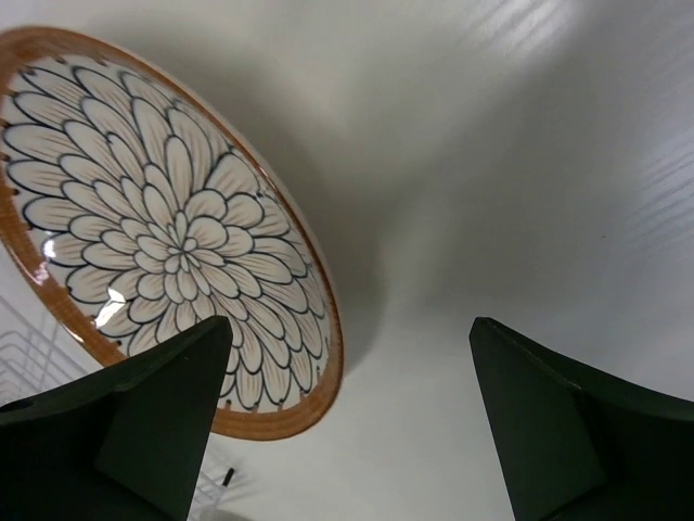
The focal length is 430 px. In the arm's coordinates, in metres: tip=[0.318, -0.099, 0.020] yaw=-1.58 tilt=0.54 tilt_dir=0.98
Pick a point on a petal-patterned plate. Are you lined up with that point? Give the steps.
Petal-patterned plate: pixel (145, 225)
Where the gripper would land: (386, 275)
Offset right in the picture: about -0.132 m
Offset up in the picture: about -0.003 m
Picture right, in the arm's axes = (cos(yaw), sin(yaw)) = (cos(-1.58), sin(-1.58)) = (-0.009, -1.000)
Picture up, in the arm's axes = (-sin(yaw), cos(yaw)) = (1.000, -0.009)
Move = offset right * picture right + offset up * picture up = -0.132 * (-0.009, -1.000) + (-0.003) * (1.000, -0.009) = (-0.002, 0.132) m
Target = tip + move = (0.318, -0.099) + (-0.002, 0.132) = (0.316, 0.033) m
Length of the move = sqrt((-0.002)^2 + 0.132^2) = 0.132 m
Lined up (within 0.02 m)? 0.132 >= 0.02, so no
